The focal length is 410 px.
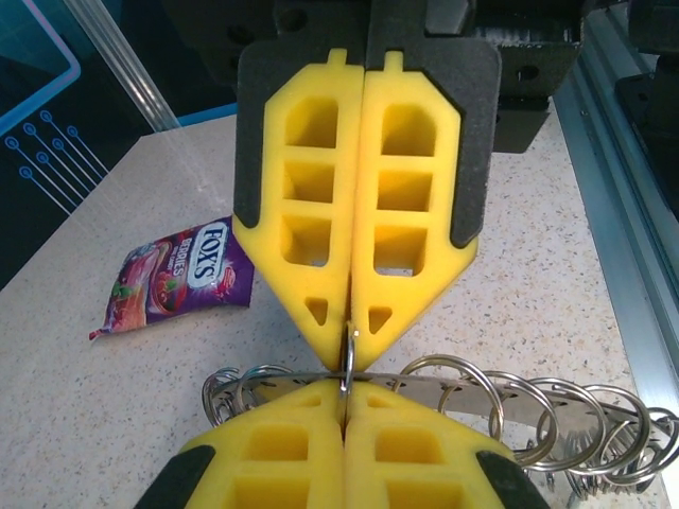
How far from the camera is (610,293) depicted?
11.01 inches

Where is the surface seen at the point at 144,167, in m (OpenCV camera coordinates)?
(-0.327, -0.146, 0.691)

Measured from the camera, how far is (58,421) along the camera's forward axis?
35.9 centimetres

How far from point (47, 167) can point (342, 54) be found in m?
0.714

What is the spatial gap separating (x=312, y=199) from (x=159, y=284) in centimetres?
34.7

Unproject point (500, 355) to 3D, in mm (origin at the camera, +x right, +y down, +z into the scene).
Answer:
(106, 67, 272)

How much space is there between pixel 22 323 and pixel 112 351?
17.7 centimetres

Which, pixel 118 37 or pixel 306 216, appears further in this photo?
pixel 118 37

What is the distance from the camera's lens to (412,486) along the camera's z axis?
0.058 m

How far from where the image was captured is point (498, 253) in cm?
32.9

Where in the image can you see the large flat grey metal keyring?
(509, 398)

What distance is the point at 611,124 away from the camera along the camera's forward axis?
392 millimetres

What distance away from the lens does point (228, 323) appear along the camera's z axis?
374 mm

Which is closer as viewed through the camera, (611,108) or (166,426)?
(166,426)

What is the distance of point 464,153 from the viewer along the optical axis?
0.258ft

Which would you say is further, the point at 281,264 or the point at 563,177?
the point at 563,177

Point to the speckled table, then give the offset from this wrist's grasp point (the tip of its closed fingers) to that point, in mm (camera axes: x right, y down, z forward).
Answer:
[530,277], offset (141, -17, 211)

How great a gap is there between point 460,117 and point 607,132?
396mm

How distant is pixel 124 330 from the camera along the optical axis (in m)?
0.394
